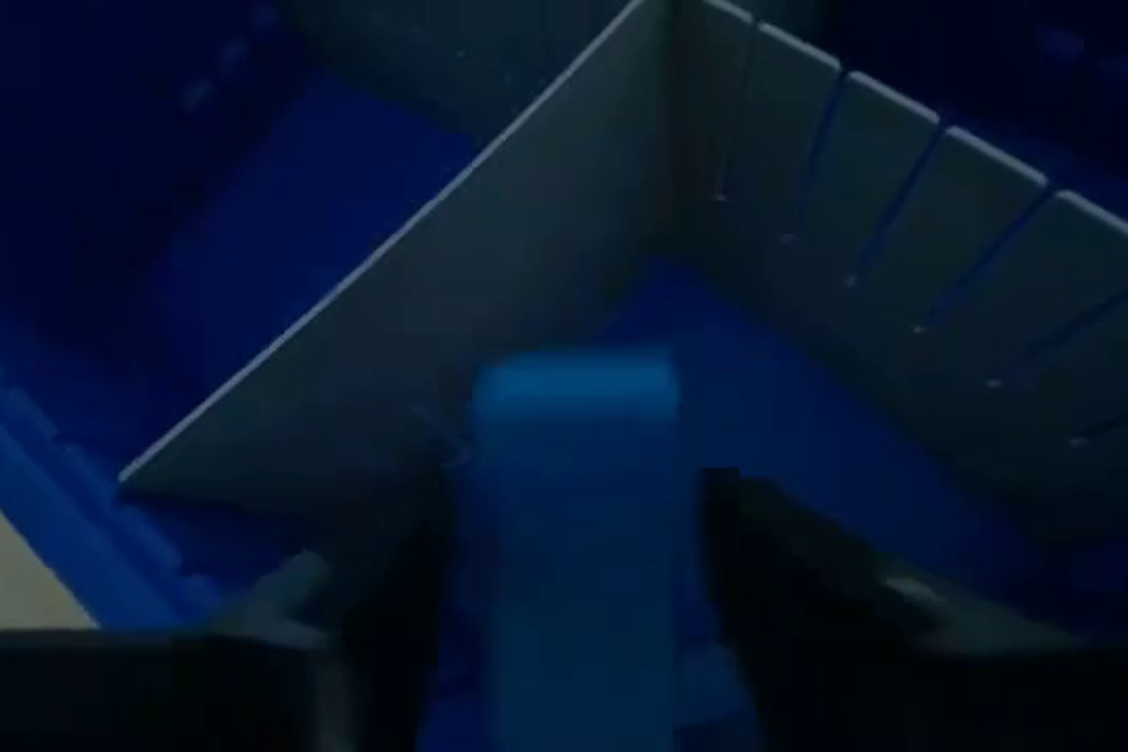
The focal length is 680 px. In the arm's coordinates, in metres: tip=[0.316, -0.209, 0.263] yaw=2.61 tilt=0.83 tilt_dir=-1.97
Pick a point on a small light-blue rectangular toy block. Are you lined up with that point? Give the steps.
Small light-blue rectangular toy block: at (573, 502)
Spot straight below the gripper: (575, 493)
Error right in the image ≈ 0.000 m
Error up in the image ≈ -0.002 m
Image right, in the arm's axes = (cos(yaw), sin(yaw)) = (cos(2.61), sin(2.61)) = (-0.862, 0.507)
Image up, in the arm's axes = (-sin(yaw), cos(yaw)) = (-0.507, -0.862)
Move = error right · image right + error up · image up = 0.000 · (-0.862, 0.507) + (-0.002) · (-0.507, -0.862) = (0.001, 0.002) m
Target = tip + move = (0.316, -0.209) + (0.001, 0.002) = (0.317, -0.207) m
Distance to move = √(0.001² + 0.002²) = 0.002 m
Lined up (within 0.02 m)? 0.002 < 0.02, so yes
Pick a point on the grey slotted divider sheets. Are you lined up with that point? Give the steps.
Grey slotted divider sheets: at (466, 251)
Spot straight below the gripper: (575, 493)
Error right in the image ≈ -0.036 m
Error up in the image ≈ 0.111 m
Image right, in the arm's axes = (cos(yaw), sin(yaw)) = (cos(2.61), sin(2.61)) = (-0.862, 0.507)
Image up, in the arm's axes = (-sin(yaw), cos(yaw)) = (-0.507, -0.862)
Move = error right · image right + error up · image up = -0.036 · (-0.862, 0.507) + 0.111 · (-0.507, -0.862) = (-0.025, -0.114) m
Target = tip + move = (0.316, -0.209) + (-0.025, -0.114) = (0.291, -0.323) m
Distance to move = √((-0.025)² + (-0.114)²) = 0.117 m
Lined up (within 0.02 m)? 0.117 ≥ 0.02, so no
